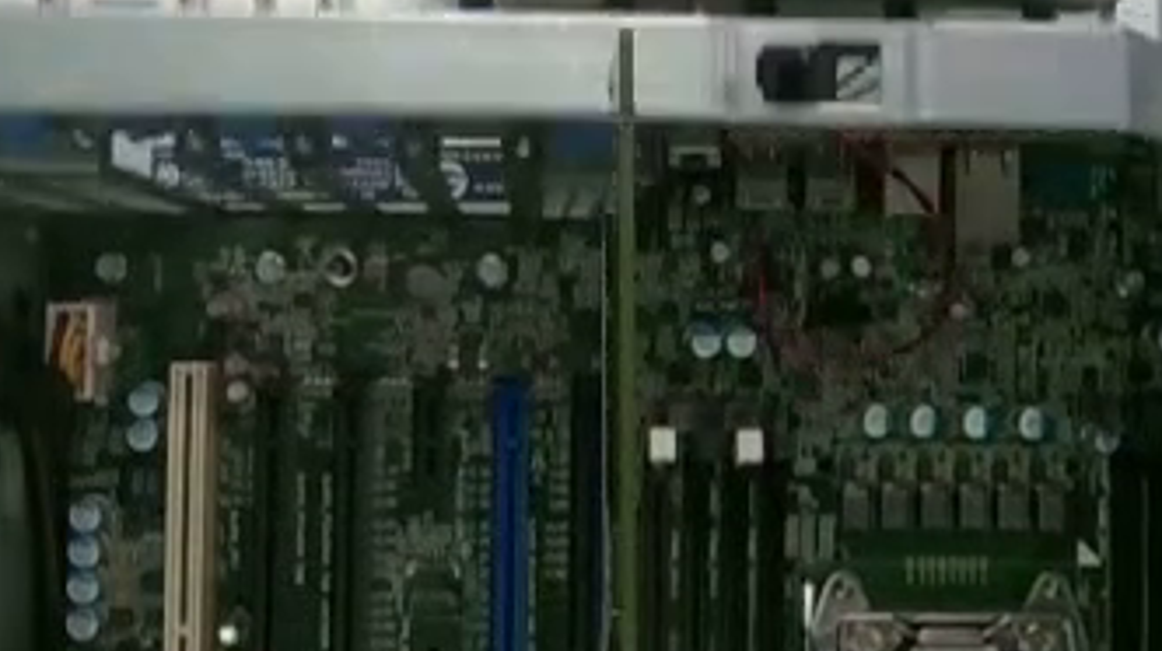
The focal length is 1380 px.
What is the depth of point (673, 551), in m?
0.36
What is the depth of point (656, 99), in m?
0.22
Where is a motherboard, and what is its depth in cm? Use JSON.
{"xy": [341, 572], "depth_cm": 35.8}
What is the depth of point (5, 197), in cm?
31.4
